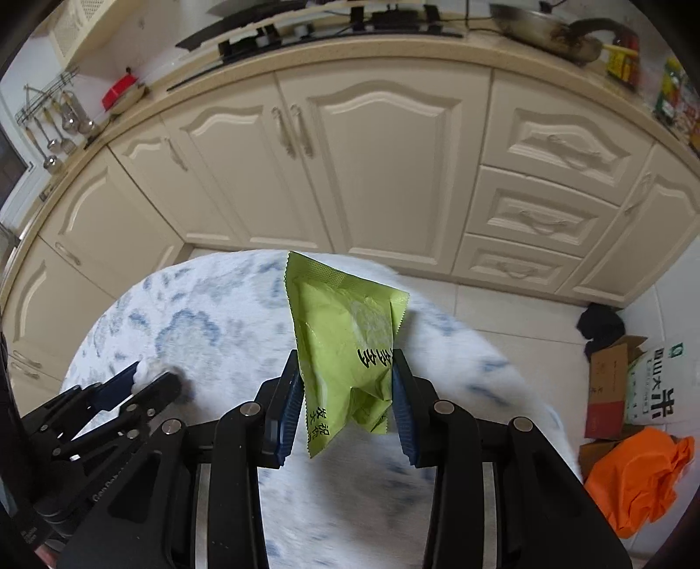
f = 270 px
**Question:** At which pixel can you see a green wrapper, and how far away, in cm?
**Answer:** 345,332, 10 cm

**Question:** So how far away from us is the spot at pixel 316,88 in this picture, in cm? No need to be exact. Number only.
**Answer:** 42

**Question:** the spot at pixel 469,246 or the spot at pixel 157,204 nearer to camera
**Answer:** spot at pixel 469,246

